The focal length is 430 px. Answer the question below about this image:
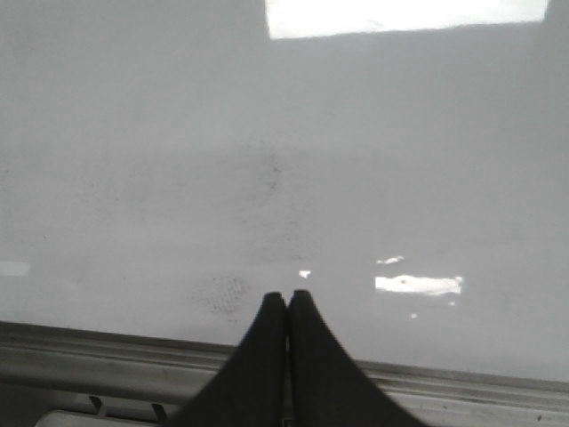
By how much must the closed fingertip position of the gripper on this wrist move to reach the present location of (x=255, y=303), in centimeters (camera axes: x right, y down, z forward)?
(-1.2, 0.4, 3.9)

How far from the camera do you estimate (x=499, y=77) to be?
0.15 metres

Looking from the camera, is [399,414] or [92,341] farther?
[92,341]

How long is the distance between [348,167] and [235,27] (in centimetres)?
6.7

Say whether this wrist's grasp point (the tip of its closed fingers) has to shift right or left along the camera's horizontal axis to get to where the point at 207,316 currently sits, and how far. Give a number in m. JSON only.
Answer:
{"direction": "left", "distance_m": 0.030}

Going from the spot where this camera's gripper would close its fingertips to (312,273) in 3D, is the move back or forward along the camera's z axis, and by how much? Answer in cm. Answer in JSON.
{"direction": "forward", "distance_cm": 3.7}

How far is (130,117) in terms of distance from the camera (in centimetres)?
16.6

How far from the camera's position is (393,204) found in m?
0.15

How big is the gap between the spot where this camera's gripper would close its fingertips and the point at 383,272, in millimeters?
47

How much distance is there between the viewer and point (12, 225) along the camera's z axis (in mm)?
170

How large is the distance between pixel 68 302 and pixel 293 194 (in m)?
0.09

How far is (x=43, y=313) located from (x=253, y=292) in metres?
0.08

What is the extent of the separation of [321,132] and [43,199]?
110 mm

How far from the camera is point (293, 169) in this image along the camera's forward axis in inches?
6.16

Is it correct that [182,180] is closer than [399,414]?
No

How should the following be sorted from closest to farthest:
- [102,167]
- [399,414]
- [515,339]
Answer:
[399,414]
[515,339]
[102,167]

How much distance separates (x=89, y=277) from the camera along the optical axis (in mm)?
165

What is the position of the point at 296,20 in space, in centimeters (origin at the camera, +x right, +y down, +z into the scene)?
(0.3, -6.6, 15.7)

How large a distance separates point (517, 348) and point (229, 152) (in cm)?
11.8

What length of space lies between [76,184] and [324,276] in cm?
10.0

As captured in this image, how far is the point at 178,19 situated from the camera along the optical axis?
16.4cm

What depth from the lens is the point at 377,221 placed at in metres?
0.15

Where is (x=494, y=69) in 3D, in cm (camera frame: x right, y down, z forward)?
(7.0, -4.5, 14.8)

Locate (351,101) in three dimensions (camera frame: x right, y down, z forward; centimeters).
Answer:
(2.2, -3.6, 15.4)

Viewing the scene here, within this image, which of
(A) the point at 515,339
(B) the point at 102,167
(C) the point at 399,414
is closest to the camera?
(C) the point at 399,414

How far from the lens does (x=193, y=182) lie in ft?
0.53

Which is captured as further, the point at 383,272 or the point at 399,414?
the point at 383,272
